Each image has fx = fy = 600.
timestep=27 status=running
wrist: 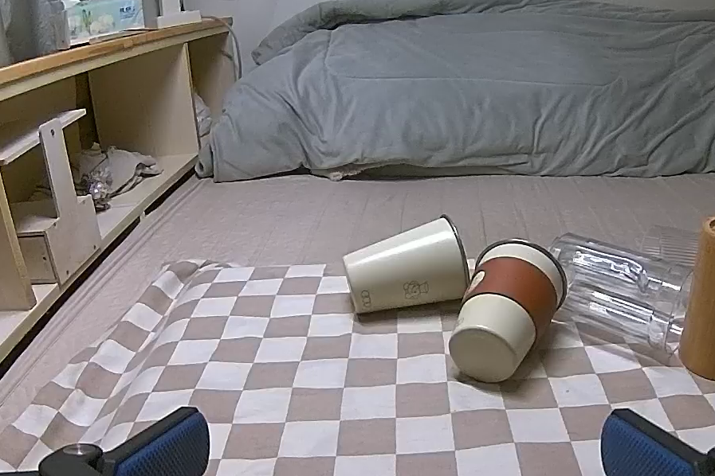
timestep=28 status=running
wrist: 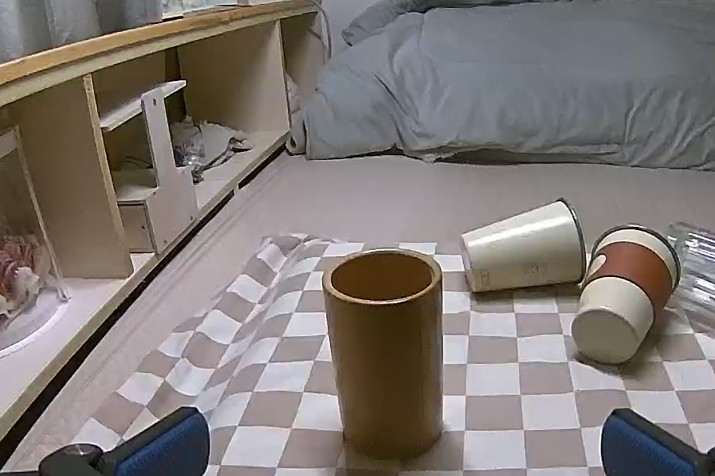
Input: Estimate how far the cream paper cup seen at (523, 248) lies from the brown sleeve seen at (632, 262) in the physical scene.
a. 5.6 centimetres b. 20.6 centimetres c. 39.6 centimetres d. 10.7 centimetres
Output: d.
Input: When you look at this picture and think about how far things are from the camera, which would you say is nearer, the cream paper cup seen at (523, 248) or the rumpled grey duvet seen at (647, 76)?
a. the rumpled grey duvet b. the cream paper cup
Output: b.
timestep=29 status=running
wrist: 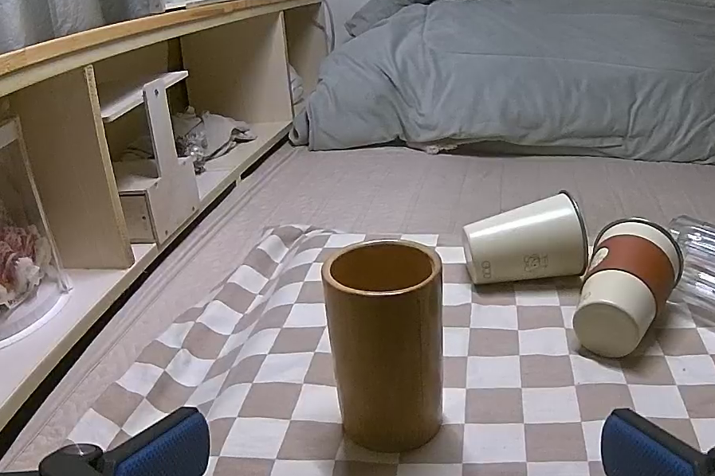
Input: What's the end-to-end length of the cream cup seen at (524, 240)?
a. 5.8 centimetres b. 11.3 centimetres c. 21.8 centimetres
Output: b.
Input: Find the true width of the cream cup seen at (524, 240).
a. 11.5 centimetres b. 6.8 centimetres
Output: b.
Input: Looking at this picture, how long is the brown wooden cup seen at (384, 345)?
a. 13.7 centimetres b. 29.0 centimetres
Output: a.
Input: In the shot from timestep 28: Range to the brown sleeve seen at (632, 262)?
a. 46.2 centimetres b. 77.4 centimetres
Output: a.
